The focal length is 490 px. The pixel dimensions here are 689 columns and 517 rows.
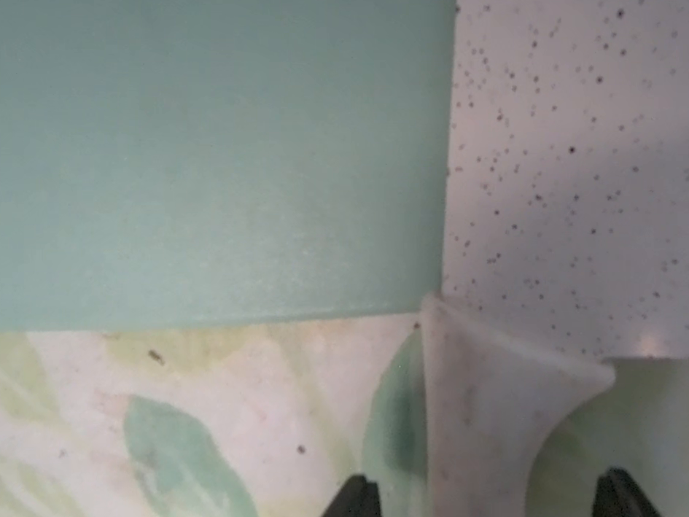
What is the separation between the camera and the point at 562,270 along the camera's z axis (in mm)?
85

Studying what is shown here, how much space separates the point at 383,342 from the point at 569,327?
3.8 cm

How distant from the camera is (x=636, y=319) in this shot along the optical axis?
0.085m

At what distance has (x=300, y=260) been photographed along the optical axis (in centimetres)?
10.1

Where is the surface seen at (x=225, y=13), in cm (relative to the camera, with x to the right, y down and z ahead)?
(-2.0, -4.0, 8.9)

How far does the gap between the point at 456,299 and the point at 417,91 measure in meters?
0.037

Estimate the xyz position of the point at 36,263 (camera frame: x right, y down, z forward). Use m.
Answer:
(-0.058, 0.000, 0.115)

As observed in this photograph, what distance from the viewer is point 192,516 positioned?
0.432 ft

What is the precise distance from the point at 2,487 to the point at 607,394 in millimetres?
140

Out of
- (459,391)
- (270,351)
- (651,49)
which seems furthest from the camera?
(270,351)

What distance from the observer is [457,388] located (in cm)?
9.2

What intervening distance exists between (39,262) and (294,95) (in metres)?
0.061

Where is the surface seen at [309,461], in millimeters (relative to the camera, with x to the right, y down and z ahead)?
(-6, 41, 119)

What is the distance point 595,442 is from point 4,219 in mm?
126

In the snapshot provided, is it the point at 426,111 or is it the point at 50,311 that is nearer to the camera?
the point at 426,111

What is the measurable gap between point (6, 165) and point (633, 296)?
12.0 centimetres

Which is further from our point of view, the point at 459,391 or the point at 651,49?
the point at 459,391

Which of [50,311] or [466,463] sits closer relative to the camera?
[466,463]

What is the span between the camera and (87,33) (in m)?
0.097

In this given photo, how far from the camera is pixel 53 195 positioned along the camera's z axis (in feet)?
0.358

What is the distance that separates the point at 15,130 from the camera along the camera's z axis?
0.106 meters

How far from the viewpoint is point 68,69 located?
10.0 centimetres

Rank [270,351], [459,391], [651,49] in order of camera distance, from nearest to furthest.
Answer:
[651,49], [459,391], [270,351]
